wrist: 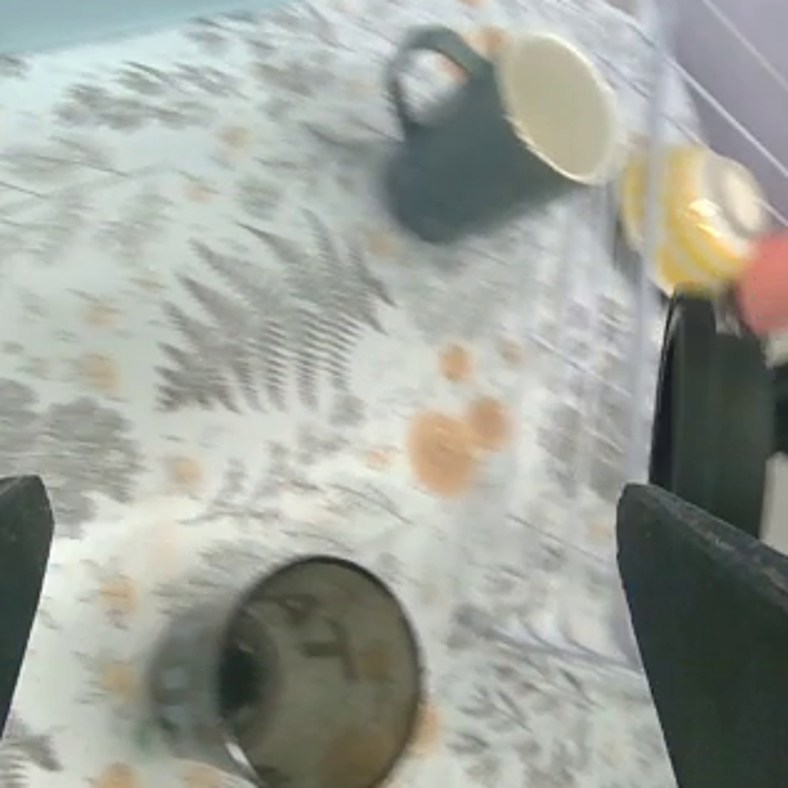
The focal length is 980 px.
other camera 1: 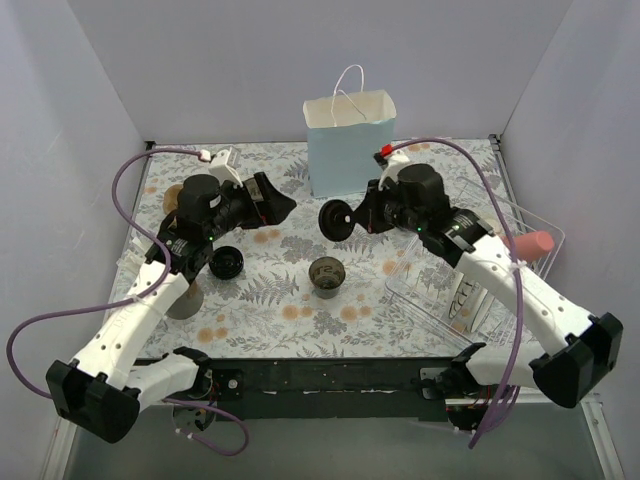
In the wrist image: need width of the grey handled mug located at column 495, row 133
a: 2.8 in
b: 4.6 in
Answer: b
